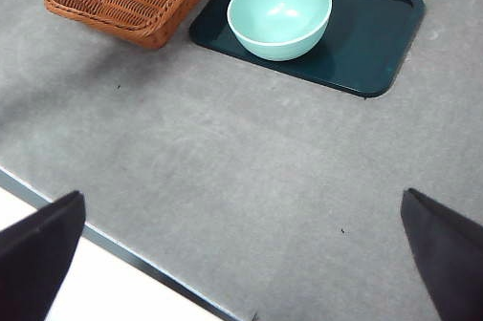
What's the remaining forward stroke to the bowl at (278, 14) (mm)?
Roughly 441 millimetres ahead of the tips.
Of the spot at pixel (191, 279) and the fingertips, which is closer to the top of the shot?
The fingertips are nearer the top of the shot than the spot at pixel (191, 279).
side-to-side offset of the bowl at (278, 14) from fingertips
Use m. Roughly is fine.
Should be 0.05 metres right.
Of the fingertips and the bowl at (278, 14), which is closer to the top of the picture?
The bowl at (278, 14) is nearer the top of the picture than the fingertips.
